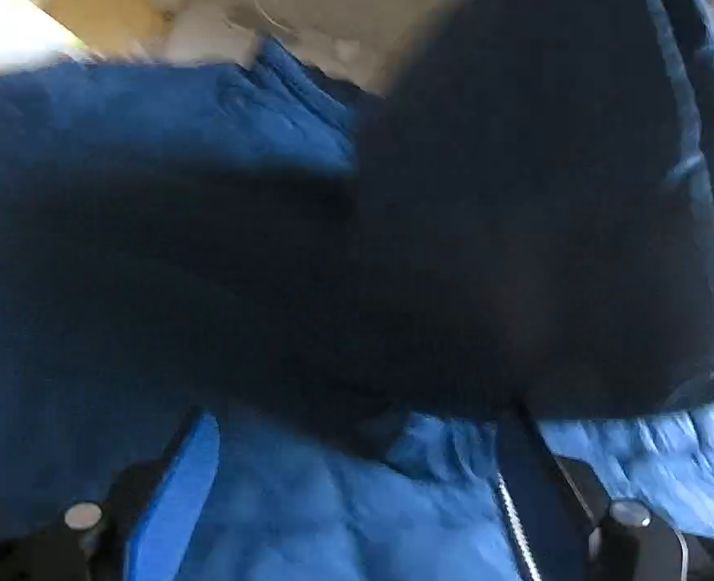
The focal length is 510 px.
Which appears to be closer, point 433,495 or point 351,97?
point 433,495

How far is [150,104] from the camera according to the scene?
0.823ft

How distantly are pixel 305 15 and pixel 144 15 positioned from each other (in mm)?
353

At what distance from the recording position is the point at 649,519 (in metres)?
0.07

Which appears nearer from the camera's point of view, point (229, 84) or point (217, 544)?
point (217, 544)

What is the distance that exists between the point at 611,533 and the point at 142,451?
129mm

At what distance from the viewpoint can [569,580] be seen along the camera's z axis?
72 millimetres

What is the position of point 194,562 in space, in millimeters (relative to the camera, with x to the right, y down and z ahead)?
(-45, 75, 120)

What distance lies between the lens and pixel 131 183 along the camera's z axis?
0.21 meters

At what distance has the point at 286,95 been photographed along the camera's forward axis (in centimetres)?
31.8

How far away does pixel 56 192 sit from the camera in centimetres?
18.8

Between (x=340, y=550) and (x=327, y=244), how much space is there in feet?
0.42

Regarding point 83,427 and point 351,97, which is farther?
point 351,97

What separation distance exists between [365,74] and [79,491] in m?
0.91

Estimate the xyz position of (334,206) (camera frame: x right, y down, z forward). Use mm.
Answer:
(-11, -40, 239)

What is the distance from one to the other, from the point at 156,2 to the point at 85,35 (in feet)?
0.91

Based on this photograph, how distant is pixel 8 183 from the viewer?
180 mm

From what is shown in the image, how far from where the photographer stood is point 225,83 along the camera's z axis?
29.9cm

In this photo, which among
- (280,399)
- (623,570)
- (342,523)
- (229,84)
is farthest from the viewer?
(229,84)

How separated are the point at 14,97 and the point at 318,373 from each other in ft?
0.70

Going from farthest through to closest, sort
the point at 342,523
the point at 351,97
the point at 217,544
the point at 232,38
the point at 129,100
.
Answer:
the point at 232,38, the point at 351,97, the point at 129,100, the point at 342,523, the point at 217,544

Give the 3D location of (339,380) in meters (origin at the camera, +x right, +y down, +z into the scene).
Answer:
(-0.007, 0.034, 0.189)

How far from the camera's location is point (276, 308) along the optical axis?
0.20 meters
